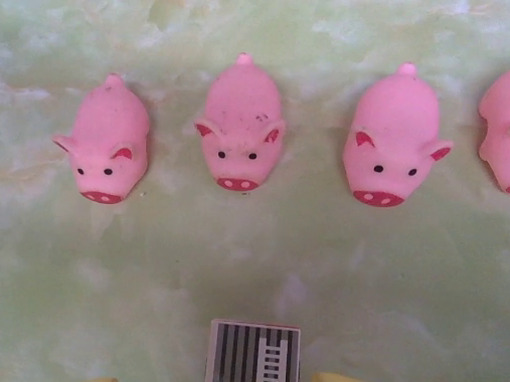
Operator: In the real world, how wide is the pigs?
A) 9.2 inches
B) 1.2 inches
C) 2.4 inches
D) 4.7 inches
Robot: B
Operator: What's the biggest dimension of the pigs?
A) 0.9 inches
B) 1.8 inches
Robot: B
Operator: What's the z-distance of the pigs from the camera?
A) 5.6 inches
B) 2.7 inches
C) 11.6 inches
Robot: A
